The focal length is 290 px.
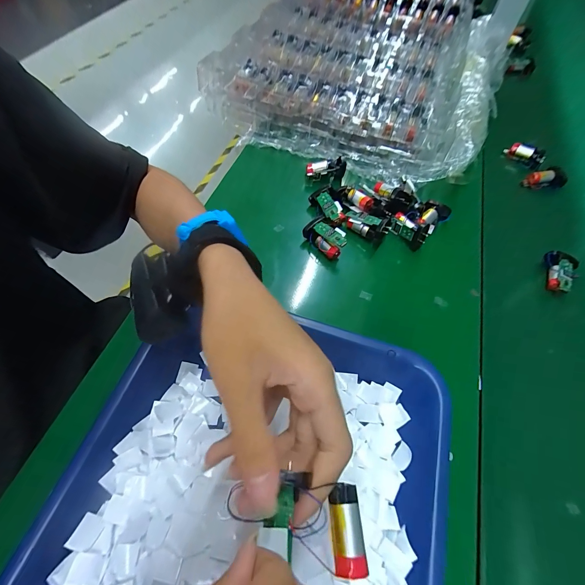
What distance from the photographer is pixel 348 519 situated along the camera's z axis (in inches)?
5.73

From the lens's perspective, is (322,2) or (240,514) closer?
(240,514)

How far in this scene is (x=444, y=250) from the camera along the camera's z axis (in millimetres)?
370

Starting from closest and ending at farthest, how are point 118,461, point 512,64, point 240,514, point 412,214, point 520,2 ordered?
point 240,514
point 118,461
point 412,214
point 520,2
point 512,64

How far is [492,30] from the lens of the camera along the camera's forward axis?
0.481m

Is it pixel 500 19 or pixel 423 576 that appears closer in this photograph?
pixel 423 576

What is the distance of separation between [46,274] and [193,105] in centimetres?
242.6

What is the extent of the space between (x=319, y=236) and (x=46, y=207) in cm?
24.8

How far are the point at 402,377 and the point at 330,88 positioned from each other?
0.391 metres

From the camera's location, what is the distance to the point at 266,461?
138 millimetres

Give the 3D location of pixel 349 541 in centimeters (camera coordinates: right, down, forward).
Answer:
(2.8, 12.0, 14.1)

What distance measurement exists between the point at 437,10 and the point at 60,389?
80.1 cm

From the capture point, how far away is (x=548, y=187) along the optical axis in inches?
16.48

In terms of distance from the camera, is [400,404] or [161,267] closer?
[161,267]

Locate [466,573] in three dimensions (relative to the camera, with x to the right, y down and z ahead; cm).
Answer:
(24.1, 38.8, 40.6)

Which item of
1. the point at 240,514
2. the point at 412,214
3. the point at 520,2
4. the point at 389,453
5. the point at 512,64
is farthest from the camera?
the point at 512,64

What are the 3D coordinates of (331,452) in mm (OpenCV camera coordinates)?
(21, 84, 154)

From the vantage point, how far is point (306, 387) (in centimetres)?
15.3

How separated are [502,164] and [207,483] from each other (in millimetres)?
570

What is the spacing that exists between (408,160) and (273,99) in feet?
0.619

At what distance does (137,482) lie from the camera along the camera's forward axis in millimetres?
211

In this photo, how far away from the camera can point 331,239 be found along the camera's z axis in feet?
1.047

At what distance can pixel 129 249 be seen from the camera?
1.500 ft
